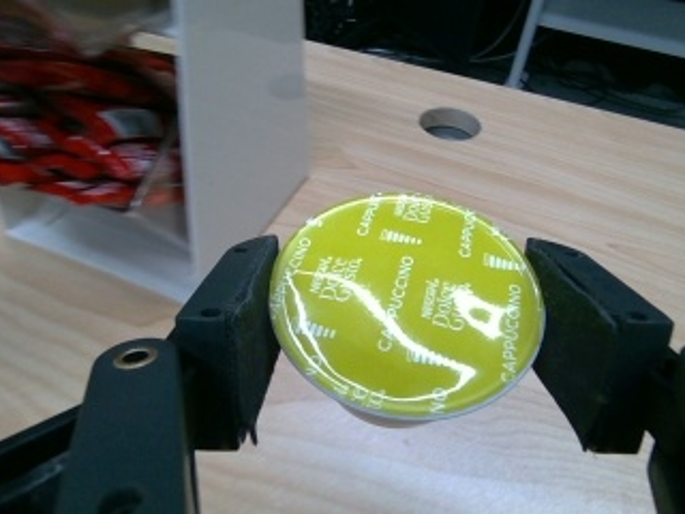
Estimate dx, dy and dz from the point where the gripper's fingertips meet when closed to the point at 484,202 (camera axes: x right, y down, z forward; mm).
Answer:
(81, -43, 194)

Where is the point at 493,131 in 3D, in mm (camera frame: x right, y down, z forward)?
(120, -99, 363)

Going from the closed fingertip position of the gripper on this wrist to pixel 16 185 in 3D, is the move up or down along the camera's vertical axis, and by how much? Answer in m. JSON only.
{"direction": "up", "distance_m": 0.032}

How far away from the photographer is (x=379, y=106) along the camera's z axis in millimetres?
386

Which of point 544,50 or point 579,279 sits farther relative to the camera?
point 544,50

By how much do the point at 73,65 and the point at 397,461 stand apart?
0.644 ft

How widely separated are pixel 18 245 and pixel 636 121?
1.510 feet

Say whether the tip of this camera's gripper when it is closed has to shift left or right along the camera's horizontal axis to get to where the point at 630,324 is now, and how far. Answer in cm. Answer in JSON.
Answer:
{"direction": "right", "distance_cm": 2.9}

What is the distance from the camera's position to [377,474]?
7.48 inches

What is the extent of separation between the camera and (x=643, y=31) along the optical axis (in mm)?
1405

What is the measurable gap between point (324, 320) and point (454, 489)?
0.147m

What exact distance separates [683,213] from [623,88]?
5.944 feet

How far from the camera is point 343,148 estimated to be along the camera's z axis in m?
0.345

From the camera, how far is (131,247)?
271 mm

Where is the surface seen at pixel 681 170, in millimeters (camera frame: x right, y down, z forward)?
(254, -65, 335)

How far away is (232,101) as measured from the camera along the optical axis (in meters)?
0.214

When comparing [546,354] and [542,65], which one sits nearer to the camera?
[546,354]

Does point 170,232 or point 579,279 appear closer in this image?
point 579,279

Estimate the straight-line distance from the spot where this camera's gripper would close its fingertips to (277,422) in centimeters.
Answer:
12.2

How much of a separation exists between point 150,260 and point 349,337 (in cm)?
22.0

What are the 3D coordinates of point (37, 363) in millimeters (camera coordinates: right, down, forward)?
(-143, 50, 224)

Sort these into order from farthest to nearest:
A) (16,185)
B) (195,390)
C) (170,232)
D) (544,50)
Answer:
(544,50) > (170,232) > (16,185) > (195,390)

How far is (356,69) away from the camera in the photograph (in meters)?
0.429

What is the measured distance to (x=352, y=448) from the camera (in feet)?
0.647

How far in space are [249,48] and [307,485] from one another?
0.191 metres

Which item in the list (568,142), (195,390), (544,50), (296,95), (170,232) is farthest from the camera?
(544,50)

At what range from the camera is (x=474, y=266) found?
0.264ft
